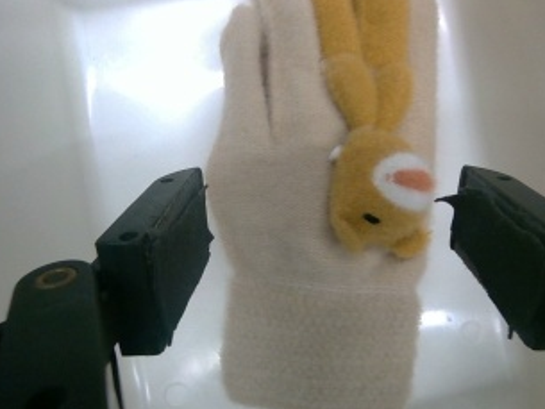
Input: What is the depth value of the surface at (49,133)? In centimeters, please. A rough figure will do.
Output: Its depth is about 17 cm.
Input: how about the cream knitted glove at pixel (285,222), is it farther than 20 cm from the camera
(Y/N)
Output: N
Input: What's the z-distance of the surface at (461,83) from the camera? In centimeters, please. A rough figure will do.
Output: About 19 cm from the camera.
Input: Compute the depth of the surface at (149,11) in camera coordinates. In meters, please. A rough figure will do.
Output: Roughly 0.19 m from the viewpoint.
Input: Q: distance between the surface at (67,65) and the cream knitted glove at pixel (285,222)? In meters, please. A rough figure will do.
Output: I'd say 0.13 m.
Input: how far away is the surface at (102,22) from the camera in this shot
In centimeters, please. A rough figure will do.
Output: Somewhere near 19 cm.
